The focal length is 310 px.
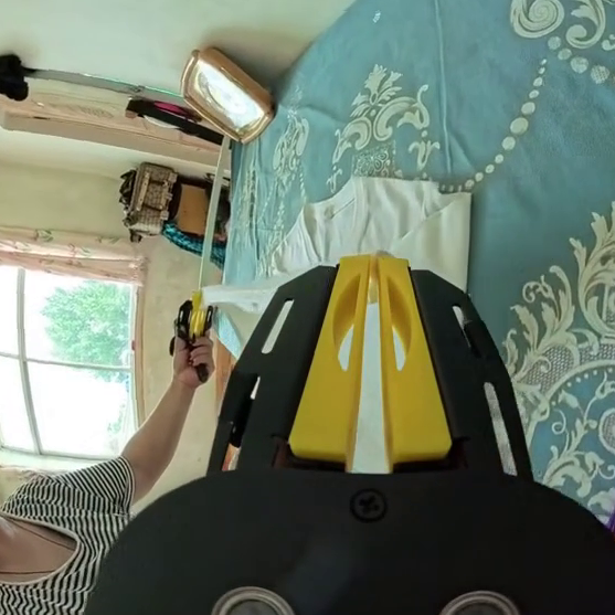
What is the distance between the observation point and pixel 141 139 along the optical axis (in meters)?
2.413

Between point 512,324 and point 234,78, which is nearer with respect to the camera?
point 512,324

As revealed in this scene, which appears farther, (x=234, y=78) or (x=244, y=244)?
(x=244, y=244)

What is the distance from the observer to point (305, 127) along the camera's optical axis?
34.31 inches

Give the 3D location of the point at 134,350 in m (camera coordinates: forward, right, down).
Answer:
(4.049, -2.426, 0.632)

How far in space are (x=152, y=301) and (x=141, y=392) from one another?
1329mm

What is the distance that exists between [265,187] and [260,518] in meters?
1.258

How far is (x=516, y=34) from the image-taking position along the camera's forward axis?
9.85 inches

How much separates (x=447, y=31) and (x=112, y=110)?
2263mm

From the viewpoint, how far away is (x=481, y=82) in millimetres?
316

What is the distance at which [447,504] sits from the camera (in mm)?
46

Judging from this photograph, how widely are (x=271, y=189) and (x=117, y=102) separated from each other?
1.377 metres

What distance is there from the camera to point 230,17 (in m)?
0.797

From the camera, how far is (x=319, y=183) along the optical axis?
0.758 metres

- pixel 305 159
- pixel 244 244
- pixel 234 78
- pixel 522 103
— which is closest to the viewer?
pixel 522 103

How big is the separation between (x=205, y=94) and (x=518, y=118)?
4.902 ft

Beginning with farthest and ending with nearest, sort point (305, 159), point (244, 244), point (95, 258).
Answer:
point (95, 258) → point (244, 244) → point (305, 159)

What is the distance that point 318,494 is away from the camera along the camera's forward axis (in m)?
0.052

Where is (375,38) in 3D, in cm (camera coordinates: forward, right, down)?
(54.3, 13.1, -63.0)

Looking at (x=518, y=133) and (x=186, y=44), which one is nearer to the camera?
(x=518, y=133)

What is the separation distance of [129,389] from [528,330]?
5.049 metres

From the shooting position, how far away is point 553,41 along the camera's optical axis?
205mm

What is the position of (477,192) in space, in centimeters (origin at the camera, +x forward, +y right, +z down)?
(33.9, 21.6, -14.7)
